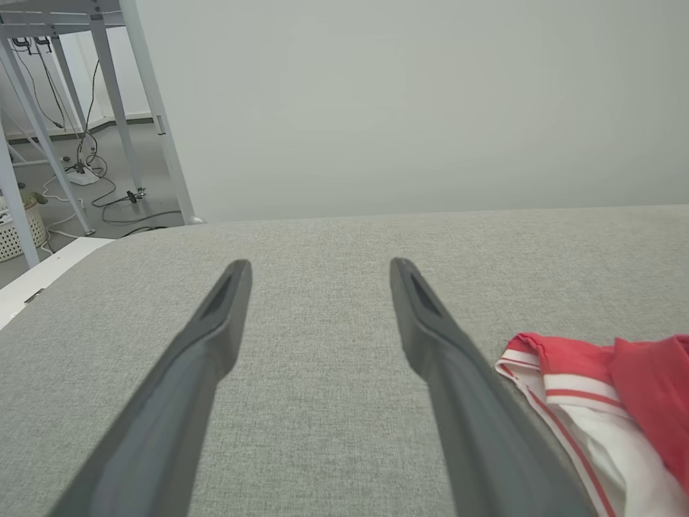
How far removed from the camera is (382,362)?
0.250m

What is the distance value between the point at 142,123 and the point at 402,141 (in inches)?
109.40

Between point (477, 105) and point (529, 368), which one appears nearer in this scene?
point (529, 368)

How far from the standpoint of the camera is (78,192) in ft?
5.287

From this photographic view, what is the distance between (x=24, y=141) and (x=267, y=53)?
304.5 centimetres

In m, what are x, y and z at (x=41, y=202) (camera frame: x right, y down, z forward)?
(-1.181, -0.219, 1.221)

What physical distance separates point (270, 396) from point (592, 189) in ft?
2.225

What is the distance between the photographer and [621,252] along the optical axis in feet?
1.159

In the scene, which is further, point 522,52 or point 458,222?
point 522,52

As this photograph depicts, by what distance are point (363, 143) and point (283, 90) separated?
0.167m

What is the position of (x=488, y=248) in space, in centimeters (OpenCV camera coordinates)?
(14.3, -1.0, 36.6)

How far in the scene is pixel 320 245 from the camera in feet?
1.264

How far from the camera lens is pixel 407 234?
40.3cm

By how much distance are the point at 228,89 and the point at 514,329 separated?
22.19 inches

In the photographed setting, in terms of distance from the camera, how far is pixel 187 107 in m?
0.598

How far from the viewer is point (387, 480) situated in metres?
0.192

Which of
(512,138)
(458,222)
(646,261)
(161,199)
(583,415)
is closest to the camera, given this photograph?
(583,415)

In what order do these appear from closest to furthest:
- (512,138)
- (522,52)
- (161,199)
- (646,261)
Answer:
(646,261) < (522,52) < (512,138) < (161,199)

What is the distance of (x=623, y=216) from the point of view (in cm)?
43.1

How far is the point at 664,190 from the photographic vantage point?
648mm

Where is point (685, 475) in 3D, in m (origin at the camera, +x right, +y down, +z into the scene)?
(0.153, 0.098, 0.165)

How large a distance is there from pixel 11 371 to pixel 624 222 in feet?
2.044

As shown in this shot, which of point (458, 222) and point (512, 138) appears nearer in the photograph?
point (458, 222)
